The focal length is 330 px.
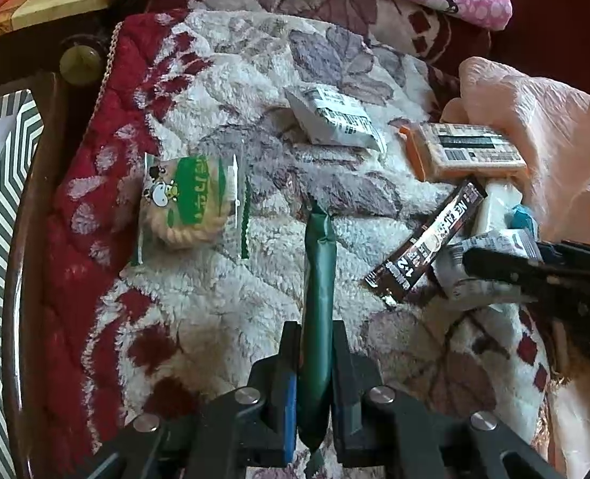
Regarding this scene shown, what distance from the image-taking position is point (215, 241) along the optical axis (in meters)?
0.17

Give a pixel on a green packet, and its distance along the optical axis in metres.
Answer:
(319, 307), 0.096 metres

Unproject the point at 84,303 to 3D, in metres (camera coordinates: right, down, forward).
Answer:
(-0.124, 0.037, 0.161)

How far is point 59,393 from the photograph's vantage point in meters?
0.14

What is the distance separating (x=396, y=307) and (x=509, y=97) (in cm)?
25.9

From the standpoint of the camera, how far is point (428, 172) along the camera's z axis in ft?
0.84

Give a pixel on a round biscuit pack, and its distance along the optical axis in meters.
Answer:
[191,203], 0.163 meters

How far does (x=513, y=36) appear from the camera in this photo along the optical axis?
0.37 metres

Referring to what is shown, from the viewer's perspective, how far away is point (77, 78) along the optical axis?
0.40 metres

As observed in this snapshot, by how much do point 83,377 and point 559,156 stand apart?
451 millimetres

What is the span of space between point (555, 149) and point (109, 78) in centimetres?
46.5

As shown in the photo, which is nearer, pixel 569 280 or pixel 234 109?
pixel 569 280

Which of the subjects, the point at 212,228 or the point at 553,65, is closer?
the point at 212,228

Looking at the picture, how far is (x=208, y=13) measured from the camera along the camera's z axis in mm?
275

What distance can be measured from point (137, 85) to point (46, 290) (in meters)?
0.19

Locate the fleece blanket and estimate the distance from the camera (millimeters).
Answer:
[220, 313], 171 millimeters

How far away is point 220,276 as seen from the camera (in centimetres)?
18.0

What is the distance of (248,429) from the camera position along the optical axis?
7.2cm

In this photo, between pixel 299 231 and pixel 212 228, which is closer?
pixel 212 228

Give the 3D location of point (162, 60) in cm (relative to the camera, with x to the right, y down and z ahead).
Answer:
(-13.1, -17.3, 26.7)
